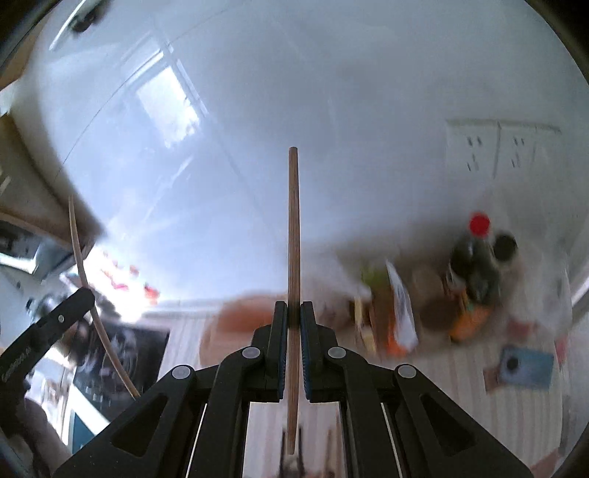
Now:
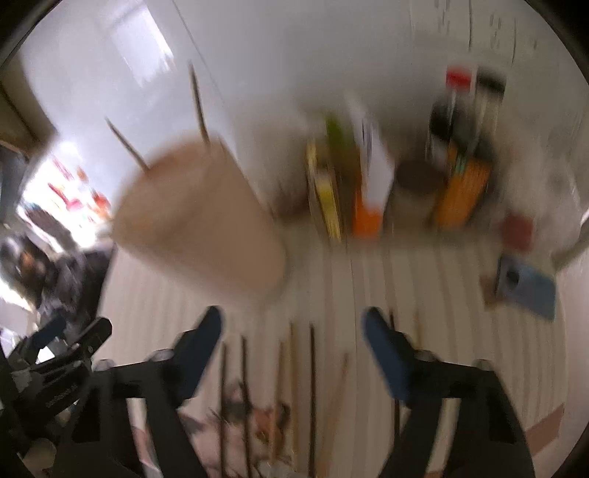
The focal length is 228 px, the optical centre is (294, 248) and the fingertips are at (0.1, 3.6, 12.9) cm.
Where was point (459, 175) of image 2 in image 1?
[468, 313]
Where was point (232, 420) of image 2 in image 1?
out of view
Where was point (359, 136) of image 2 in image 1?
[396, 295]
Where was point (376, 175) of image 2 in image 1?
[405, 329]
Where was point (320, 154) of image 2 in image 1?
[364, 309]
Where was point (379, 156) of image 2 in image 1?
[409, 316]
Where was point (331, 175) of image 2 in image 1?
[372, 326]
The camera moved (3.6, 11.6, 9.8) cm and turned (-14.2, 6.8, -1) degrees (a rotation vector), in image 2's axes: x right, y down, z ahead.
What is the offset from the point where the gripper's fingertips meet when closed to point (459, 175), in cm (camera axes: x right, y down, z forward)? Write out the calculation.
In image 1: (468, 313)
Lens distortion: too large to triangulate
Depth ~ 20.1 cm
Right of the camera ~ 19.0 cm
Down from the camera ~ -8.4 cm
From the fingertips = (right, down, depth) - fingertips = (19.0, -8.4, 20.1) - (0.1, 3.6, 12.9) = (18.9, -12.0, 7.2) cm
Between the fingers? no
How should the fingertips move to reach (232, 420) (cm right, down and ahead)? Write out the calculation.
In image 1: out of view, so can't triangulate
Depth ~ 25.0 cm
Right of the camera ~ -8.9 cm
Down from the camera ~ 24.7 cm
From the fingertips = (right, down, depth) - fingertips = (-8.9, 24.7, 25.0) - (0.1, 3.6, 12.9) = (-9.0, 21.1, 12.1) cm
Between the fingers? no
